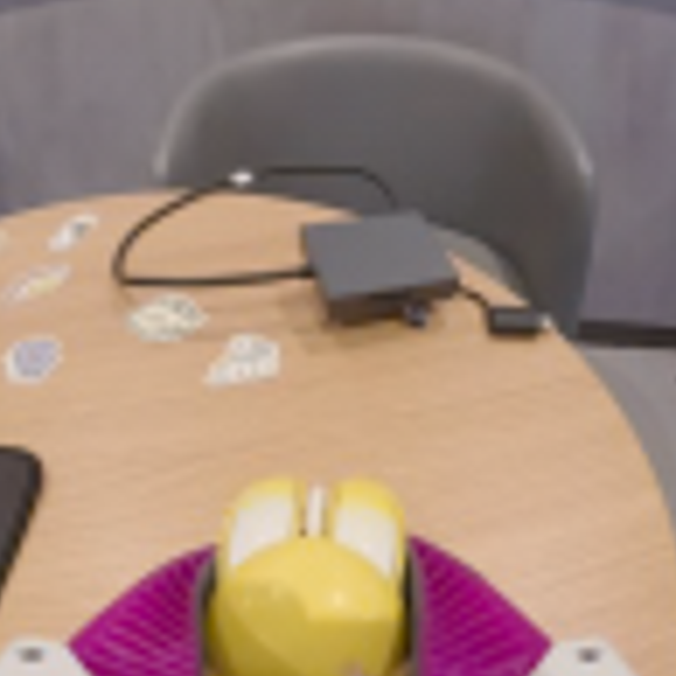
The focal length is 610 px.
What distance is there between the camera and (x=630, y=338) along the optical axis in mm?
1512

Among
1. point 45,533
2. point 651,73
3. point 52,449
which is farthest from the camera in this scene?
point 651,73

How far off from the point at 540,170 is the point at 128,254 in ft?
2.21

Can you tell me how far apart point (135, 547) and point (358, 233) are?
19.5cm

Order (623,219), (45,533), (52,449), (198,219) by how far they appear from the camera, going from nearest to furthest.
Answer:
1. (45,533)
2. (52,449)
3. (198,219)
4. (623,219)

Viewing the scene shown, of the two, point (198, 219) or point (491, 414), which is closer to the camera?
point (491, 414)

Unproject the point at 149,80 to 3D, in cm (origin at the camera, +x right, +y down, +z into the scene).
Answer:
(-41.7, -58.1, 123.9)

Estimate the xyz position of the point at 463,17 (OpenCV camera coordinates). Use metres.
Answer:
(0.258, -0.640, 1.084)

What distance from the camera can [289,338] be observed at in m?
0.31

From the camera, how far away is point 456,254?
101.6cm

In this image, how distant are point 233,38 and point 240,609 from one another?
126.6cm

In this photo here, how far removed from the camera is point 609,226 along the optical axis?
1.34 m

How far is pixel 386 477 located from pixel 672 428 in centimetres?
130.4

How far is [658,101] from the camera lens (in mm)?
1125

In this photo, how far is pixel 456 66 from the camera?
3.139 ft

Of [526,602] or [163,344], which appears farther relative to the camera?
[163,344]

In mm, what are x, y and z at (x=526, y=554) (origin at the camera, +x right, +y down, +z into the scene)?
(70, 79, 209)

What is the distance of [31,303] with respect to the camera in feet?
1.10

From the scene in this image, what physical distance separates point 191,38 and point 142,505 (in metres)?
1.20

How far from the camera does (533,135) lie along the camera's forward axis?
864 mm

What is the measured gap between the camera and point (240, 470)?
24.1 cm

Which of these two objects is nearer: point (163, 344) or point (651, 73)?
point (163, 344)

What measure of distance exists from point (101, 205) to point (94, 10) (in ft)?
3.29
